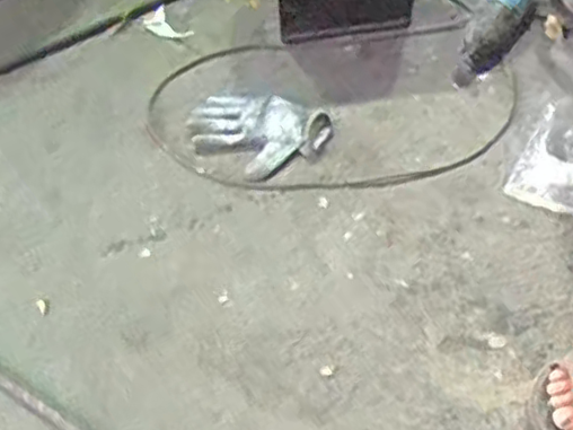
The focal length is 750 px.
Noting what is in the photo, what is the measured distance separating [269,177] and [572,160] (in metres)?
0.438

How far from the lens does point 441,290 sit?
1010mm

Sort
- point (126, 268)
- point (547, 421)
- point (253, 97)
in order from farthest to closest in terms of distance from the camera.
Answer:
point (253, 97) → point (126, 268) → point (547, 421)

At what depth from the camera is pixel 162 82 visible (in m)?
1.155

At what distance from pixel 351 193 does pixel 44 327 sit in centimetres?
45.0

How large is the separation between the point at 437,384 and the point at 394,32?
56.5 cm

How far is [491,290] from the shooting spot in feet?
3.298

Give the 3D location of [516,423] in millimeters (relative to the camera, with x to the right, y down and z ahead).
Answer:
(287, 261, 927)

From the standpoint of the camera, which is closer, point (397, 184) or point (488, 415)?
point (488, 415)

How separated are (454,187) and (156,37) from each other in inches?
20.01

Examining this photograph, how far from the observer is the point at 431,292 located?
1010mm

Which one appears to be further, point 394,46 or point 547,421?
point 394,46

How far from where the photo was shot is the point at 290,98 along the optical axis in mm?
1120

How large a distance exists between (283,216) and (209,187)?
11.3 centimetres

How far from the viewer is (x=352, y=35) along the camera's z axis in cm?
118.2

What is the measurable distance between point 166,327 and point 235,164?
253mm

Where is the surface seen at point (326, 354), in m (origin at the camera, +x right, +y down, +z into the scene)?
(0.052, 0.180, 0.968)

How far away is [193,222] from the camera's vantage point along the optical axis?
1044mm

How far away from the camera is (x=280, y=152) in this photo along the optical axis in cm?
108.4

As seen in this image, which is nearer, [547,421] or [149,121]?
[547,421]

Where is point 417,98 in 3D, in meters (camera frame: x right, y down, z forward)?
(0.202, -0.178, 1.147)

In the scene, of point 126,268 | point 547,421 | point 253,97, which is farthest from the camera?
point 253,97

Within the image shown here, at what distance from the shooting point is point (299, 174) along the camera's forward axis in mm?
1082
